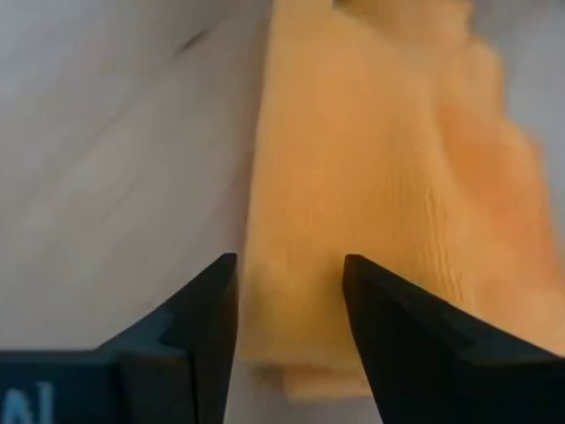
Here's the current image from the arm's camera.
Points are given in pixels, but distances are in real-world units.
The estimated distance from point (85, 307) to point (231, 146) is 3.0 inches.
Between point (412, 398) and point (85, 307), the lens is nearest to point (412, 398).
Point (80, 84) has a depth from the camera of 5.3 inches.
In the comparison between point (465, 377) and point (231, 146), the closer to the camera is point (465, 377).
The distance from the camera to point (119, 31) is 5.9 inches.
